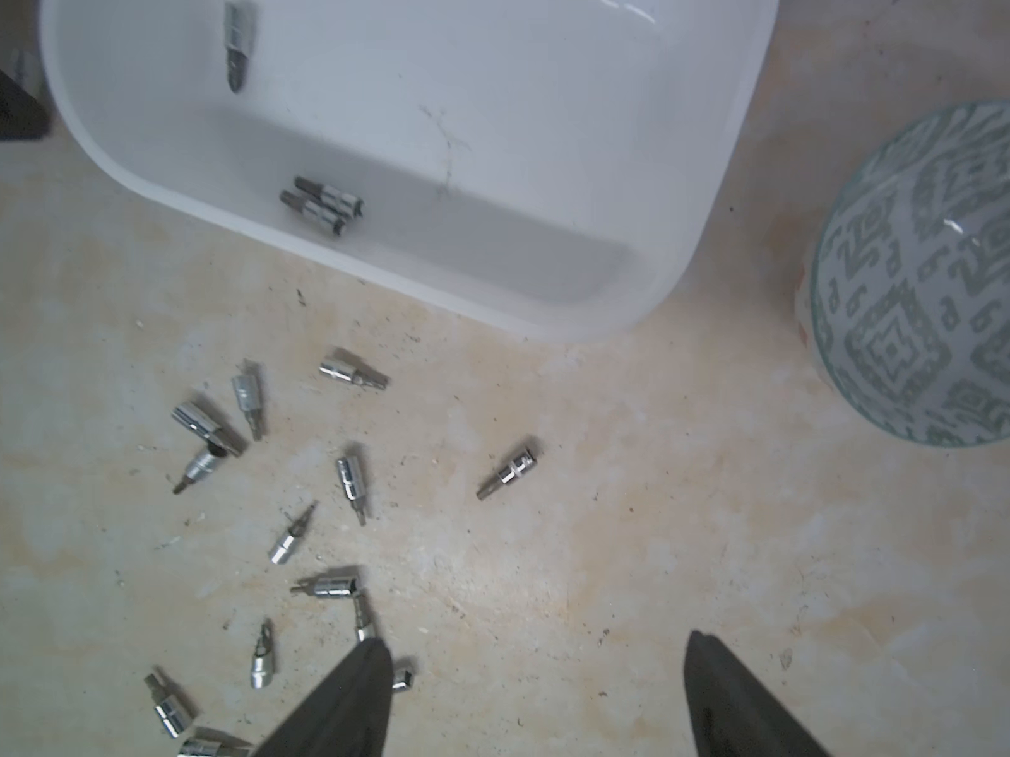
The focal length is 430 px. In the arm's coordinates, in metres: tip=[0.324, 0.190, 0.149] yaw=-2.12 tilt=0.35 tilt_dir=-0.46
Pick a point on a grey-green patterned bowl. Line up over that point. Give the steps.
Grey-green patterned bowl: at (978, 275)
Going straight down, the gripper lands at: (551, 469)
Gap right in the image: about 0.194 m
Gap up in the image: about 0.093 m
Image right, in the arm's axes = (cos(yaw), sin(yaw)) = (cos(-2.12), sin(-2.12)) = (-0.522, -0.853)
Image up, in the arm's axes = (-sin(yaw), cos(yaw)) = (0.853, -0.522)
Move = gap right * image right + gap up * image up = 0.194 * (-0.522, -0.853) + 0.093 * (0.853, -0.522) = (-0.022, -0.214) m
Goal = tip + move = (0.324, 0.190) + (-0.022, -0.214) = (0.302, -0.024) m
Distance to move = sqrt((-0.022)^2 + (-0.214)^2) = 0.215 m
Lined up to begin with (within 0.02 m)? 0.215 >= 0.02, so no
